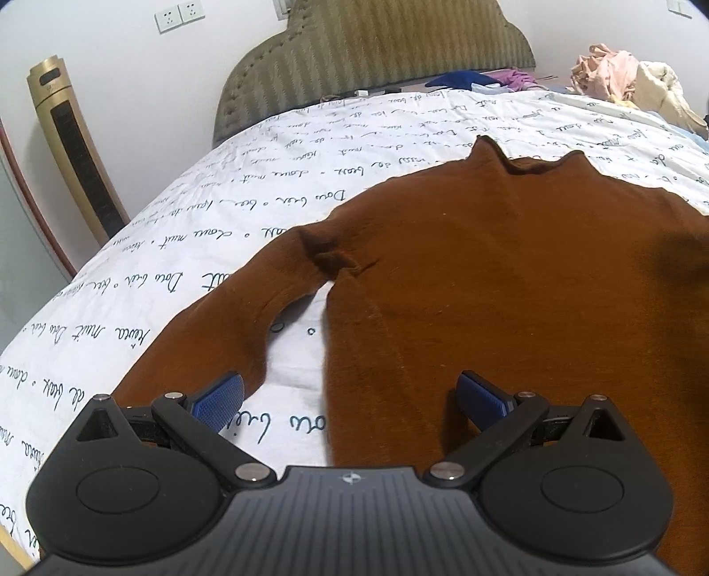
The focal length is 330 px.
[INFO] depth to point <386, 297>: 22 cm.
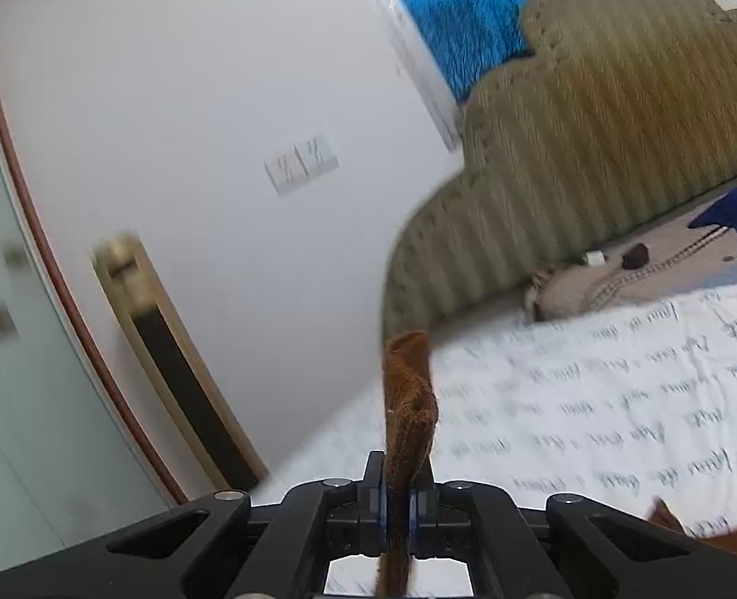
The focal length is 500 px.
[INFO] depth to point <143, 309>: 102 cm.
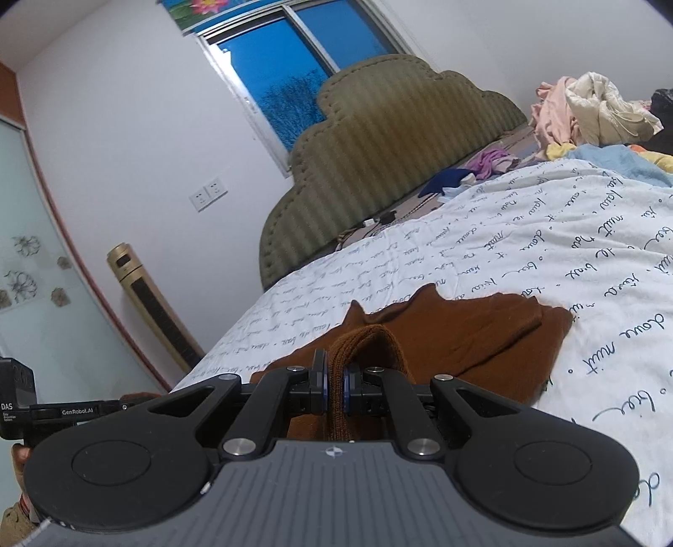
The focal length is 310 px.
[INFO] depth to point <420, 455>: 5 cm.
